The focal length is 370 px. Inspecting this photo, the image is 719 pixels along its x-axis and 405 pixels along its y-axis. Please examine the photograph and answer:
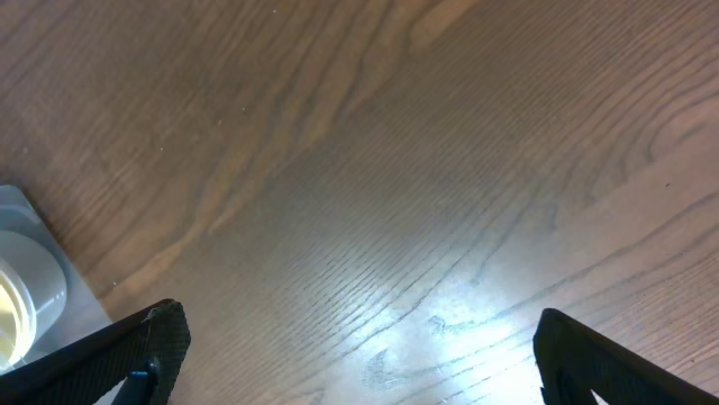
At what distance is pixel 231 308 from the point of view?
1.085ft

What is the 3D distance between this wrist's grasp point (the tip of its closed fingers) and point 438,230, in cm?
22.0

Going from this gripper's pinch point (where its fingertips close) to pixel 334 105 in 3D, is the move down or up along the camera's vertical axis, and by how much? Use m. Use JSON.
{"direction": "up", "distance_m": 0.109}

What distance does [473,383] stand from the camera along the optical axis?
335mm

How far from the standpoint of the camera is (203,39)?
10.95 inches

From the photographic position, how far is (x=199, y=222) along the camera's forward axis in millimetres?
313

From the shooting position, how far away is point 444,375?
0.335 meters

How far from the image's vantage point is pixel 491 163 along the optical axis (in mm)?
288

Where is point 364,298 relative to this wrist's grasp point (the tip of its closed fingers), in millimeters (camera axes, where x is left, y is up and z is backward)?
(-8, -51, -226)

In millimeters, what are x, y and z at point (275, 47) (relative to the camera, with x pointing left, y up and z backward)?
(61, 117, -277)

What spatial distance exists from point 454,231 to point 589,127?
12.9cm

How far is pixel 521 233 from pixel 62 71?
395 mm

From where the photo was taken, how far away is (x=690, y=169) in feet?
0.921

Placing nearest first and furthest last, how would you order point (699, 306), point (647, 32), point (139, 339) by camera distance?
point (139, 339), point (647, 32), point (699, 306)

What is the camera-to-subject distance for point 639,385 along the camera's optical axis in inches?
2.39

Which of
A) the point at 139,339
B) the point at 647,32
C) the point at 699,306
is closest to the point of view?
the point at 139,339

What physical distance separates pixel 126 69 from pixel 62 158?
98mm

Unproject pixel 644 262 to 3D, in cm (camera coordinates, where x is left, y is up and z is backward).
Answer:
(-23.9, -5.1, -30.0)

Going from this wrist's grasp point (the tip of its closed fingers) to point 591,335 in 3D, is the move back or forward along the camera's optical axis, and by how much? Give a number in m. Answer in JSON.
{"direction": "back", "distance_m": 0.020}

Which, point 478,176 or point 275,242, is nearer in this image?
point 478,176

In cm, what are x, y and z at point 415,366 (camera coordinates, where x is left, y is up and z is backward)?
(-5.4, -15.2, -33.4)

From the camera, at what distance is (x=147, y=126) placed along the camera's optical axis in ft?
0.972

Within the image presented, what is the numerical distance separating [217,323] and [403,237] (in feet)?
0.621

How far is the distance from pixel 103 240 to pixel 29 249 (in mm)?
50

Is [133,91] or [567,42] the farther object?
[133,91]

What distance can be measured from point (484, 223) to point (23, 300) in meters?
0.361

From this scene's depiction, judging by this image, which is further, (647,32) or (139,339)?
(647,32)
